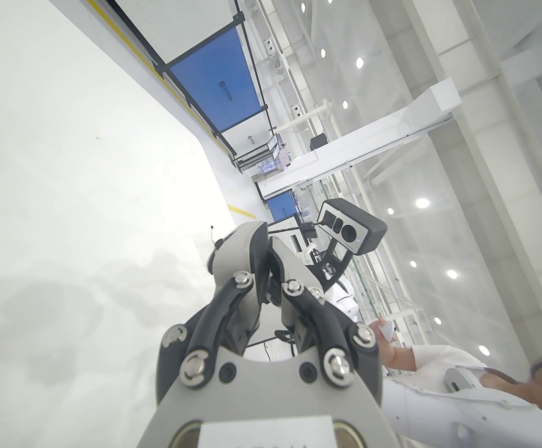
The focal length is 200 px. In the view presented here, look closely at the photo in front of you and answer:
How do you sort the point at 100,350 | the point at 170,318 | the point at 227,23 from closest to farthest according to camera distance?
the point at 100,350
the point at 170,318
the point at 227,23

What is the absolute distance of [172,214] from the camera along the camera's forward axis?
1.183 ft

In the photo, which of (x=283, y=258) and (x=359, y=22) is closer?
(x=283, y=258)

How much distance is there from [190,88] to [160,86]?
514mm

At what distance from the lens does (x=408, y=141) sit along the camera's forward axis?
3.158 m

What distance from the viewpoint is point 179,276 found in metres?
0.310

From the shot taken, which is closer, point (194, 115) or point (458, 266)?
point (194, 115)

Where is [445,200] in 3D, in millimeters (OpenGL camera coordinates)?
(2949, 630, -3154)

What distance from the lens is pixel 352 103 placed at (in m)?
4.016

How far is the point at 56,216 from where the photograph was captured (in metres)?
0.181

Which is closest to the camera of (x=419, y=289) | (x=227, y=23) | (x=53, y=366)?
(x=53, y=366)

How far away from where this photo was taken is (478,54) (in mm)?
2070

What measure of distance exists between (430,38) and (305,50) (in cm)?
294.2

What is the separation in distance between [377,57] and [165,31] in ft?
10.844

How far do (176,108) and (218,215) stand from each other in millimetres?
2396

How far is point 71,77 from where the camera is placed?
0.254m

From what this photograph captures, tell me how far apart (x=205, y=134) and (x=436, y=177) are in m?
3.819

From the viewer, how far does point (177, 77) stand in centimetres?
227.9

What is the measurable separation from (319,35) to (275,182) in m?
3.250

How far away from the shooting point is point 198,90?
249.0 cm

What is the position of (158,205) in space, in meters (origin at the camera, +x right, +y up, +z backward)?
(-0.194, 0.056, -0.329)

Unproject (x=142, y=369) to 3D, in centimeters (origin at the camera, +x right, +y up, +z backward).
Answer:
(-13.6, -14.0, -20.2)
